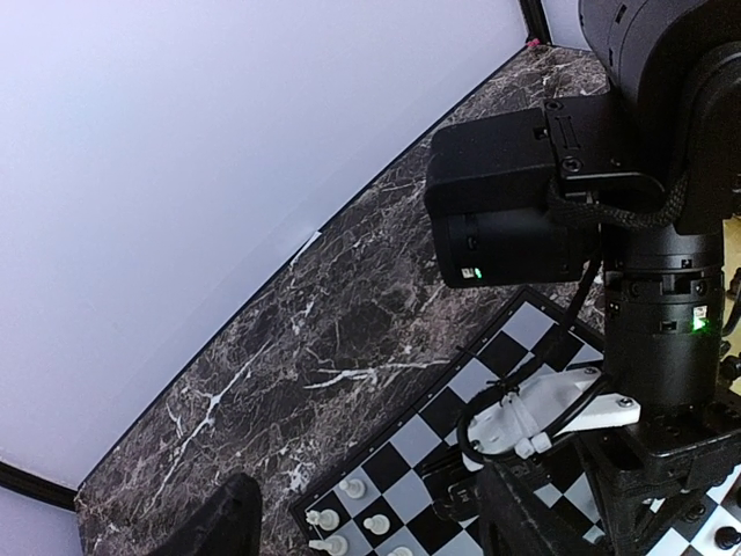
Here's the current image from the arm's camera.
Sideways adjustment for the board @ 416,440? Right 1.6 in
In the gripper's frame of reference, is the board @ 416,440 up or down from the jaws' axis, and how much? Down 5.7 in
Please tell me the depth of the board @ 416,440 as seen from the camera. About 11.4 in
